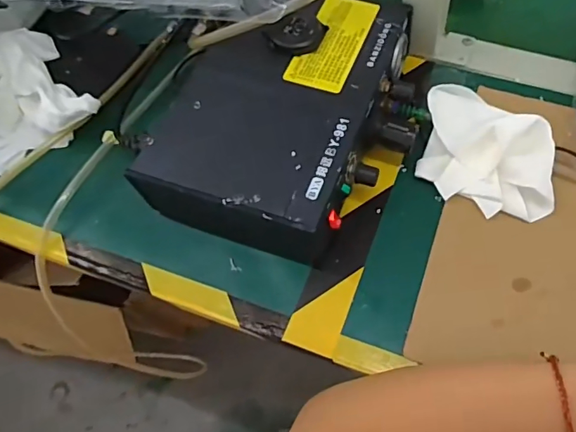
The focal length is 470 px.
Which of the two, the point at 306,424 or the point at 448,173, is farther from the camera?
the point at 448,173

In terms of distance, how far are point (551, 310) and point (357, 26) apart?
0.282m

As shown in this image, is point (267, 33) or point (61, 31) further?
point (61, 31)

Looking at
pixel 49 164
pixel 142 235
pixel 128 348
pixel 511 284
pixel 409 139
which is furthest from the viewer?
pixel 128 348

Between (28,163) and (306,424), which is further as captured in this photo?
(28,163)

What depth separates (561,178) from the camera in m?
0.364

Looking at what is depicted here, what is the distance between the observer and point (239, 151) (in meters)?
0.366

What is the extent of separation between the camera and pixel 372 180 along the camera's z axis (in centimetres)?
36.7

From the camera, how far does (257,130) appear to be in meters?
0.372

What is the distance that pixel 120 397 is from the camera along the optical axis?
1086 mm

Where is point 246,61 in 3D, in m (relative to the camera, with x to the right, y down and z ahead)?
(-0.033, -0.130, 0.402)

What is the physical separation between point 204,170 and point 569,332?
0.960 ft

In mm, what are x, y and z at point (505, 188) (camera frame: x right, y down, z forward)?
(177, -23, 365)

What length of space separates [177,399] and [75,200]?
0.776 metres

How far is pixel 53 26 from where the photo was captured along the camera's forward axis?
1.680ft

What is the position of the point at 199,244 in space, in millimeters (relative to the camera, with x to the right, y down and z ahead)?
(-71, 23, 400)

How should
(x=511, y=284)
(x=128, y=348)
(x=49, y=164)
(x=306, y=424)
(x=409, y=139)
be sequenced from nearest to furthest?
1. (x=306, y=424)
2. (x=511, y=284)
3. (x=409, y=139)
4. (x=49, y=164)
5. (x=128, y=348)

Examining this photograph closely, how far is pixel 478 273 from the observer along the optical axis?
35.1cm

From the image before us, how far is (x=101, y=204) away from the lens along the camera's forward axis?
429 millimetres

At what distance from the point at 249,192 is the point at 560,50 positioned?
1.658ft

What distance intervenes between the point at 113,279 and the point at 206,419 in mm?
791

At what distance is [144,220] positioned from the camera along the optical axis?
418 mm

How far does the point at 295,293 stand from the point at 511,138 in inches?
8.35
